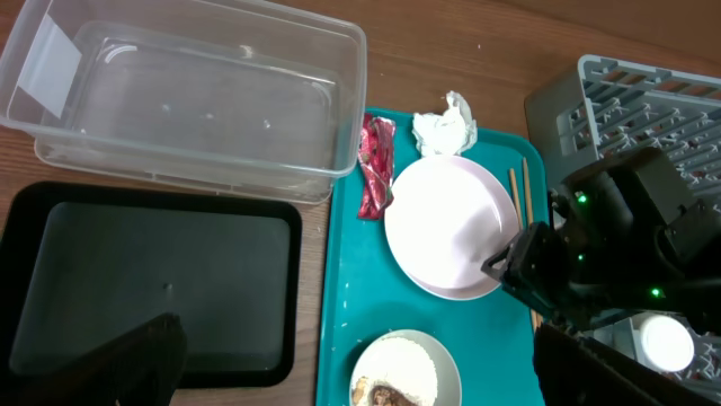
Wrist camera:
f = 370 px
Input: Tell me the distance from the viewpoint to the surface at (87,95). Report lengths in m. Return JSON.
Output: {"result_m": 0.414}
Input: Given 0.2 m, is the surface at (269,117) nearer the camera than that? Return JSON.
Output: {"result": false}
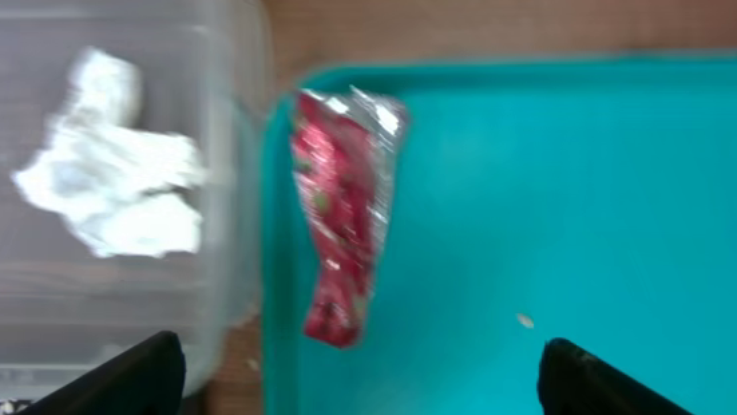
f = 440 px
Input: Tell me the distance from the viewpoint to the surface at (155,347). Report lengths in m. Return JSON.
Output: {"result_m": 0.084}
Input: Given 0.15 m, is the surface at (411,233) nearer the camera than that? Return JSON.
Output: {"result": false}
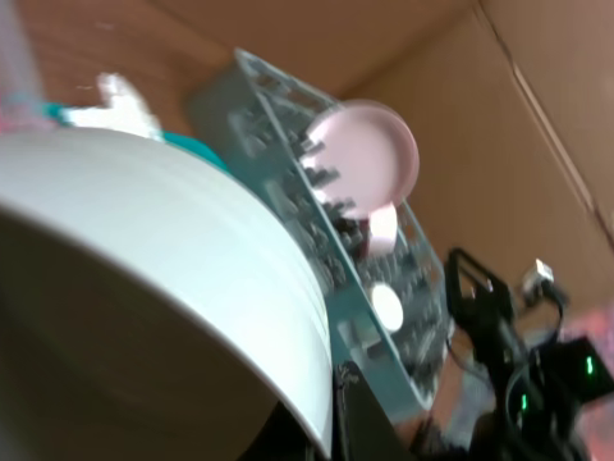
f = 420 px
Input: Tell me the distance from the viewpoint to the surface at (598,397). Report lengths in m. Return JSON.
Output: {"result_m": 0.439}
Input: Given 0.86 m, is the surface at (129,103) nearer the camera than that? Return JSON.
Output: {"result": true}
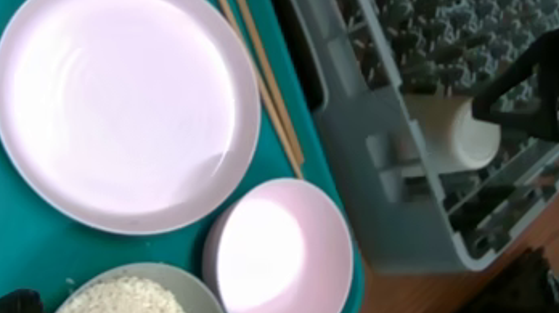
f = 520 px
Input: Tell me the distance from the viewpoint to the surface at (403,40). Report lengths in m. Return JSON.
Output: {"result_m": 0.527}
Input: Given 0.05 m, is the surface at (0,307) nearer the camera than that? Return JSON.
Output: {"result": false}
